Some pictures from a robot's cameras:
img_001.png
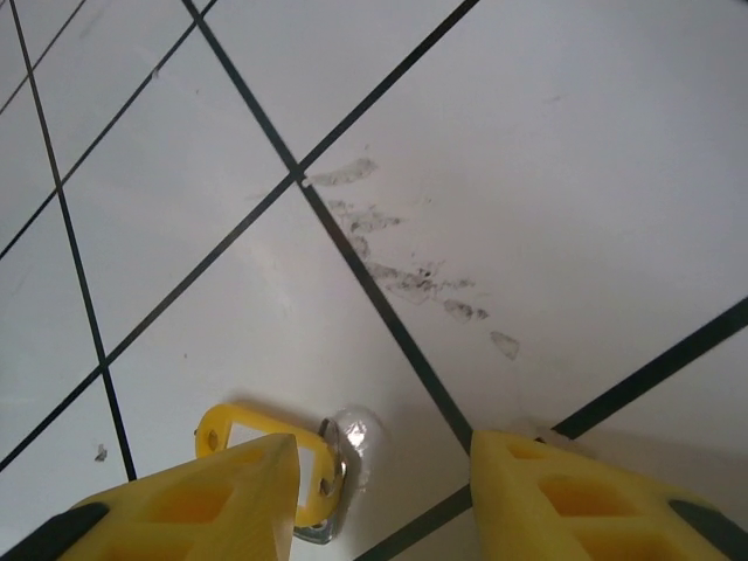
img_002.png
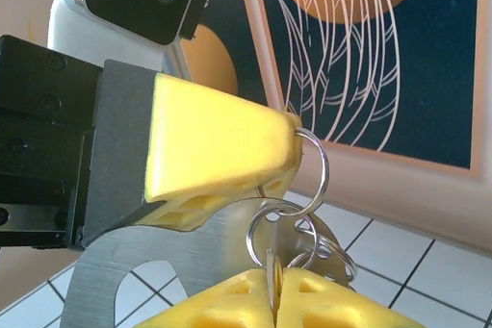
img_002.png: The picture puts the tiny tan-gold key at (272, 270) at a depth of 87 millimeters.
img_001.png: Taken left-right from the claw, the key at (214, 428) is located 46 millimeters to the left.
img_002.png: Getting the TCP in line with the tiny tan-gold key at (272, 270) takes 1 millimeter to the left and 9 millimeters up.
